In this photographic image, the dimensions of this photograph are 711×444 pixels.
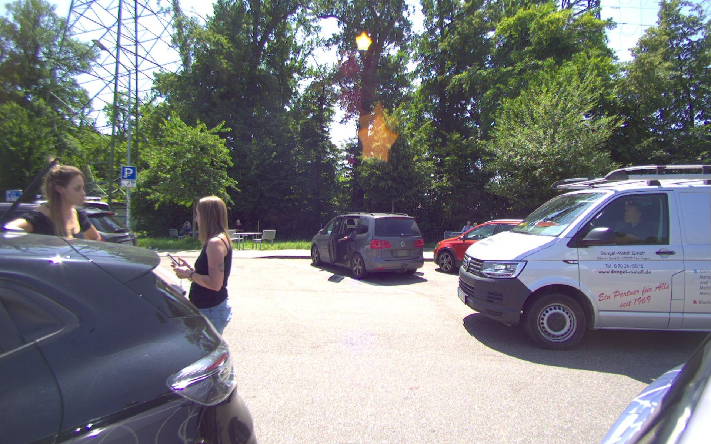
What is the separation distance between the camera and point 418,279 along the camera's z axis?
8961mm

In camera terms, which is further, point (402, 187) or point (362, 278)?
point (402, 187)

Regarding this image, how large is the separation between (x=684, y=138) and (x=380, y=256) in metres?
21.0

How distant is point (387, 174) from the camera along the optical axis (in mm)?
17875

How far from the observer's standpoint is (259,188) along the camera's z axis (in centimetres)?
2623

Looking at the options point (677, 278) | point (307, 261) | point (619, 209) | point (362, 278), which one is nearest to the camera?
point (677, 278)

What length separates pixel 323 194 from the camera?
2730 centimetres

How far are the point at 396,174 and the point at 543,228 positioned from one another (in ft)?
43.5

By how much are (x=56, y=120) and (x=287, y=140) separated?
34755 millimetres

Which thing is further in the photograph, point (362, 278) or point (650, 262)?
point (362, 278)

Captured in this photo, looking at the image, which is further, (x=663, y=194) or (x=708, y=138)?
(x=708, y=138)

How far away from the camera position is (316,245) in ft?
37.9

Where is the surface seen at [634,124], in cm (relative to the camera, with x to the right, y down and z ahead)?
(1644, -520, 2125)

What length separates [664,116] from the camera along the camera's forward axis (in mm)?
20571

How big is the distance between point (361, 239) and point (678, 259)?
6066mm

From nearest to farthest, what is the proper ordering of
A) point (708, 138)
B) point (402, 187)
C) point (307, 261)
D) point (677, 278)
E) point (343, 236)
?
1. point (677, 278)
2. point (343, 236)
3. point (307, 261)
4. point (402, 187)
5. point (708, 138)

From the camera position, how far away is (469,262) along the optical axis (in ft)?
17.2

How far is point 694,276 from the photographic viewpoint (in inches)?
161

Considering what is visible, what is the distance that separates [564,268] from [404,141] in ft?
48.6

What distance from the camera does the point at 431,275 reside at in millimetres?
9637

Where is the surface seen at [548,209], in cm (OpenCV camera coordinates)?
(309, -13, 573)

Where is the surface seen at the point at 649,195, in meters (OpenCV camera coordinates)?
(3.65, -0.26, 4.50)

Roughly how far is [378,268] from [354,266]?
0.97 m
